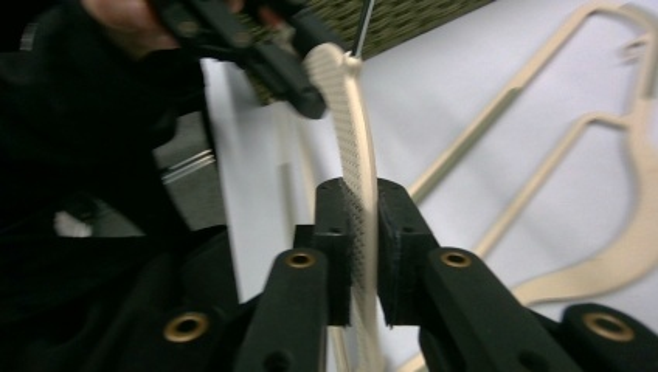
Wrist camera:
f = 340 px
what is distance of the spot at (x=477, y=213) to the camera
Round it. 21 cm
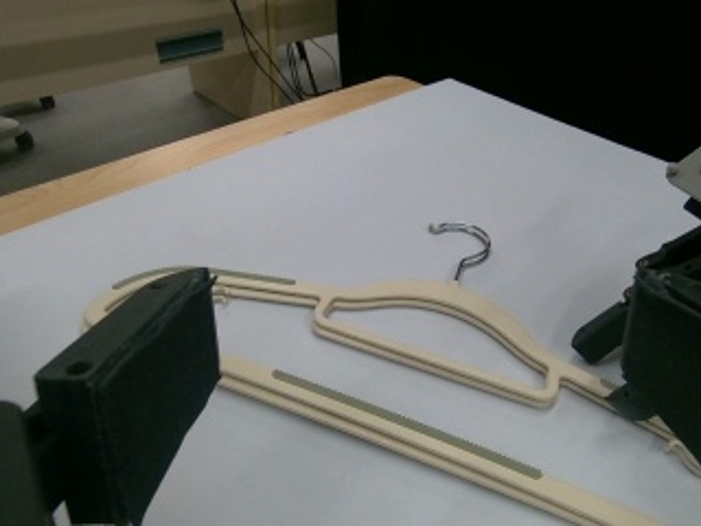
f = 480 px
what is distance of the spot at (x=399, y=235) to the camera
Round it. 39 cm
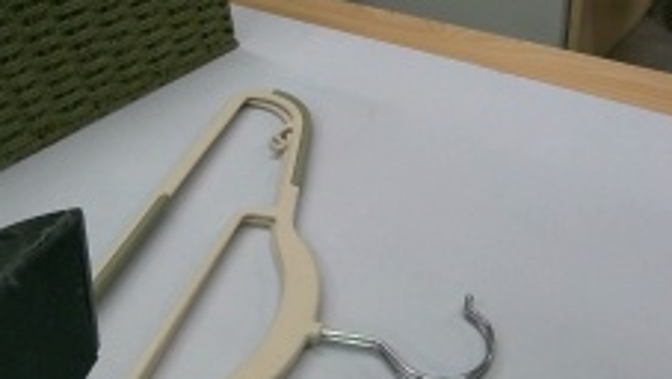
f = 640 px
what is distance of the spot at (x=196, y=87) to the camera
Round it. 51 cm
